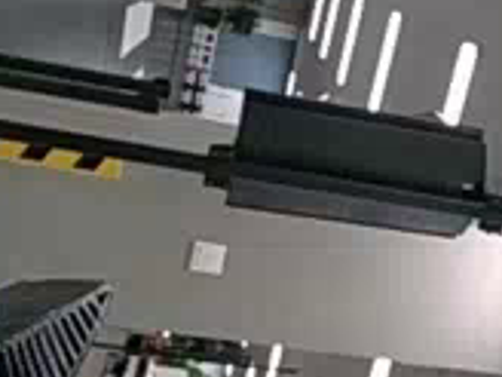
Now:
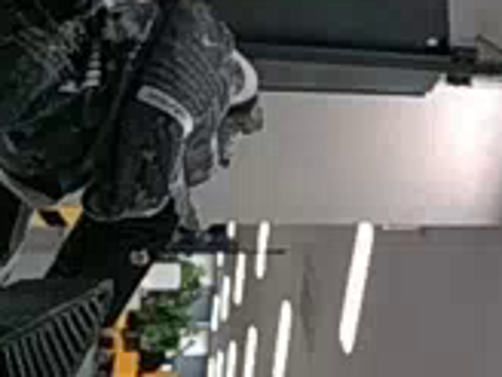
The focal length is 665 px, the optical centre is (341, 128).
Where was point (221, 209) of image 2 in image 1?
[237, 328]
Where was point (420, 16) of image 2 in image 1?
[457, 161]
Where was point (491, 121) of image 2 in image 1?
out of view
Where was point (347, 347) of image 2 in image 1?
out of view
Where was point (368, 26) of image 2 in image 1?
[406, 165]
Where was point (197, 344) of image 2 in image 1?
out of view
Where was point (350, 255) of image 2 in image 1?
out of view
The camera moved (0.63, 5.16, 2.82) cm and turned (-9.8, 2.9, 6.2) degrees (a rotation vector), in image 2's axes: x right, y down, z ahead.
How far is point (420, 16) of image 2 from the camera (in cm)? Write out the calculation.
Match in image 1: (457, 161)
Lens distortion: small
With the camera's turn undone = (457, 161) rotated by (9.8, -2.9, -6.2) degrees = (420, 36)
Parallax in y = 36 - 16 = 20 px
Pixels from centre = 36 - 128 = -92 px
Depth = (focal length * move down - pixels from centre * move ahead) / parallax = (665 * 5.16 - (-92) * 2.82) / 20 = (3431.4 - (-259.44)) / 20 = 3690.84 / 20 = 184.5 cm
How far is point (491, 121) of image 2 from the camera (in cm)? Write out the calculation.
Match in image 1: out of view, so can't triangulate
Depth by eye ~ 269.1 cm
